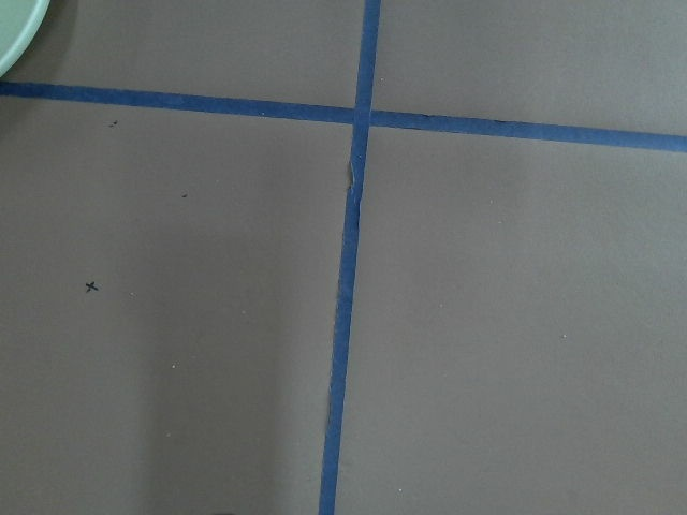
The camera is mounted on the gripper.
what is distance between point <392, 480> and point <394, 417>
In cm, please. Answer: That's roughly 4.2cm.
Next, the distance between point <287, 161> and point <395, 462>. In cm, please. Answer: About 21.1cm.
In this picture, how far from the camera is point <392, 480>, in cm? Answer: Its depth is about 32.8cm.
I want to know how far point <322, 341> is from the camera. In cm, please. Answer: The depth is 32.6cm.
